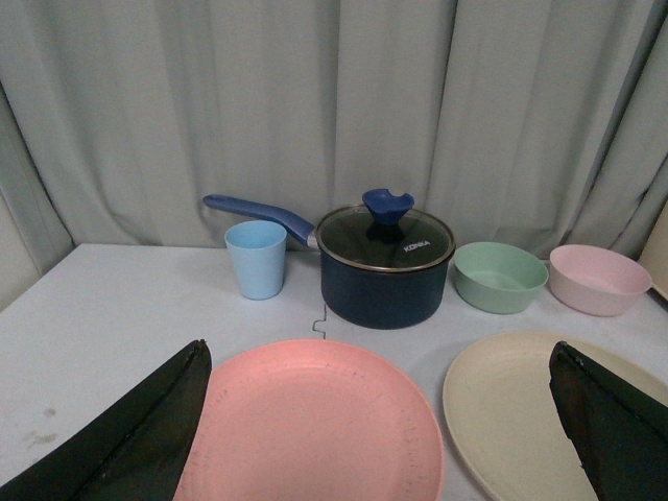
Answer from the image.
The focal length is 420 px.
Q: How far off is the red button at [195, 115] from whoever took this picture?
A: The camera can't see the red button from here.
